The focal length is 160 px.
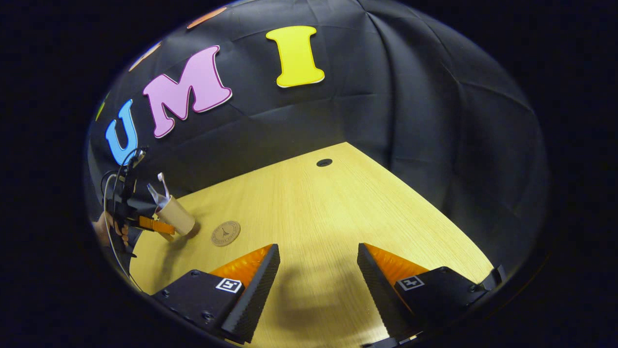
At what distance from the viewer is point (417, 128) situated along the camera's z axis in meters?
0.435

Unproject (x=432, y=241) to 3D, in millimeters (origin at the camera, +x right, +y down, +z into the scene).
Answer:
(190, 115, 164)

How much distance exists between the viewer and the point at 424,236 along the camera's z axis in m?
0.178

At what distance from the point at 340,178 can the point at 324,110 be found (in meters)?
0.302

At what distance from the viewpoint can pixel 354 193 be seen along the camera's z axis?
328mm

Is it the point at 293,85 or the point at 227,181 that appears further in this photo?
the point at 227,181

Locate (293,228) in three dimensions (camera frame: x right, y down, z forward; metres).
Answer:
(-0.029, 0.114, 0.278)

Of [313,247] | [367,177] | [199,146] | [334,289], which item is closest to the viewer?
[334,289]

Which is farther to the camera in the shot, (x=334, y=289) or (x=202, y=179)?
(x=202, y=179)

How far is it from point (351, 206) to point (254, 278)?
248mm

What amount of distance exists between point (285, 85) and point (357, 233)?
51.5 cm

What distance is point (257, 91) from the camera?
437mm

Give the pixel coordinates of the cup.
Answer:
(175,218)

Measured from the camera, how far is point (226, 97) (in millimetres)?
418

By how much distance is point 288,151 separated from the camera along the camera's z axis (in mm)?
596

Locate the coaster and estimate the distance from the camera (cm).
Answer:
[225, 233], 29.7 cm

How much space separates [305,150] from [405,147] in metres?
0.385

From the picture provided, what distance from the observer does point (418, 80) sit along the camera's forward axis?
0.343 m

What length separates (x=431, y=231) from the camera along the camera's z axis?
181mm
